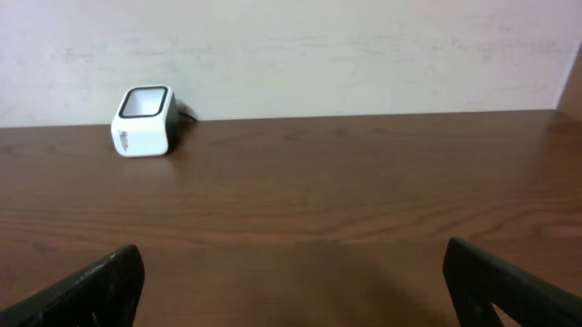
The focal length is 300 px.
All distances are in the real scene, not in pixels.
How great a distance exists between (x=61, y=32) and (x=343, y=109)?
0.541m

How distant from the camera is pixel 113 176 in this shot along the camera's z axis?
0.447 m

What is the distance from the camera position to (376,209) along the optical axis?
357 millimetres

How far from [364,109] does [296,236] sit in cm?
36.6

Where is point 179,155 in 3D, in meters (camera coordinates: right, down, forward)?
(-0.182, -0.011, 0.494)

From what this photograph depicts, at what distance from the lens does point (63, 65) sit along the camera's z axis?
556 mm

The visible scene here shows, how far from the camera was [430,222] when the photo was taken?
1.093 ft

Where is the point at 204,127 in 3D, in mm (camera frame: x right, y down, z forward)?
(-167, -69, 584)

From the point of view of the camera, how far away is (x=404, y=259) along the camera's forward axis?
29.1 cm

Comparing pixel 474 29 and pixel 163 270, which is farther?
pixel 474 29

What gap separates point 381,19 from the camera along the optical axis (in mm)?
517

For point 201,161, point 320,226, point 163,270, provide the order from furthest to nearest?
point 201,161 > point 320,226 > point 163,270

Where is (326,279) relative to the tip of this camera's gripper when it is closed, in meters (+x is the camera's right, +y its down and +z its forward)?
(0.035, 0.075, 0.181)

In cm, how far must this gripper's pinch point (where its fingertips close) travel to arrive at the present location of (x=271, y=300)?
18.7

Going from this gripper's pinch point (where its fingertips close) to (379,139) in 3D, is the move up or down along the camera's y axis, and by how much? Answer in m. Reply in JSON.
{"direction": "up", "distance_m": 0.074}

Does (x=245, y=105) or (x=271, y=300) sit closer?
(x=271, y=300)

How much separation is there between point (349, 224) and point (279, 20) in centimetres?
37.8

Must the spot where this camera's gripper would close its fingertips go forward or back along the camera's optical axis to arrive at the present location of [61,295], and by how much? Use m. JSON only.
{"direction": "back", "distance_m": 0.031}

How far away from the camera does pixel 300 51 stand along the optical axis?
543mm

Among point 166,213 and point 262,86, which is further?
point 262,86

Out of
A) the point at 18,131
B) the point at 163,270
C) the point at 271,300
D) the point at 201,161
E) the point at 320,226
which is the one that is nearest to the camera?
the point at 271,300

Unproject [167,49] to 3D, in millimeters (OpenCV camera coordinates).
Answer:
(-222, -208, 541)

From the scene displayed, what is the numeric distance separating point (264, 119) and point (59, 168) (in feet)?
1.188

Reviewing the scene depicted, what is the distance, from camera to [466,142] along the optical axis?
49.0 centimetres

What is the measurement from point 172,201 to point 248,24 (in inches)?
13.17

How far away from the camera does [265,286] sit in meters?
0.272

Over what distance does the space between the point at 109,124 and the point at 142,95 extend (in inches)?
6.54
